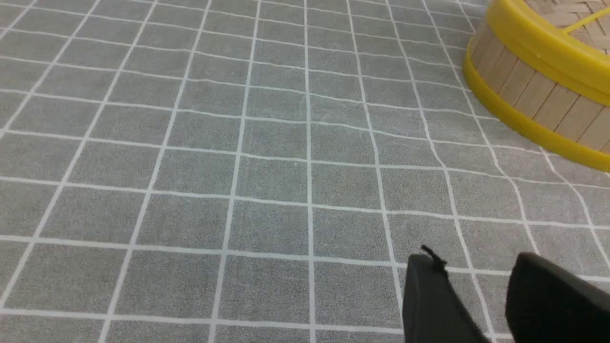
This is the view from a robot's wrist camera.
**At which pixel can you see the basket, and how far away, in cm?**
(533, 95), 33.6 centimetres

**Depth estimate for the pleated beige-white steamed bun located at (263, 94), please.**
I don't see the pleated beige-white steamed bun anywhere in the frame.

